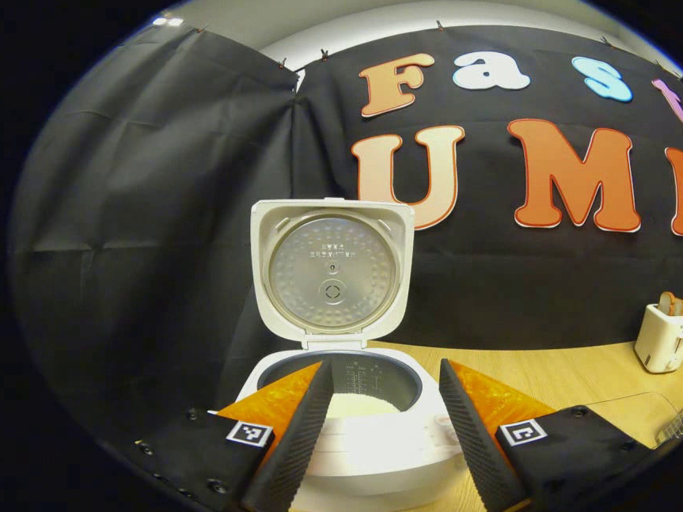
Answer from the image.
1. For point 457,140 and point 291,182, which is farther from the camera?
point 291,182
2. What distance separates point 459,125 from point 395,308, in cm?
59.6
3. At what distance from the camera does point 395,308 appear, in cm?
38.8
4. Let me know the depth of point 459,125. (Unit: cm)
56.8
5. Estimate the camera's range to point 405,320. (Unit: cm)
71.8
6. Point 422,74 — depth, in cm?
64.1
